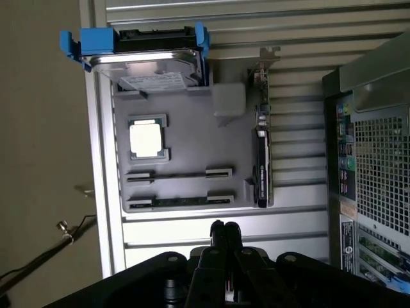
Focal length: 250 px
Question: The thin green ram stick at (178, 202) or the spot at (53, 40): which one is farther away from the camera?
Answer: spot at (53, 40)

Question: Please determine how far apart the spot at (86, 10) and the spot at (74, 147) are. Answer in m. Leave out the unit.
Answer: 0.993

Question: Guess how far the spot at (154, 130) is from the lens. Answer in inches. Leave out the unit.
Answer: 13.3

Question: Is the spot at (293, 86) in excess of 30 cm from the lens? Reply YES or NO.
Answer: YES.

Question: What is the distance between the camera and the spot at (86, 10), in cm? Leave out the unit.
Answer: 35.2

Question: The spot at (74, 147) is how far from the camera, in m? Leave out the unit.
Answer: 1.214

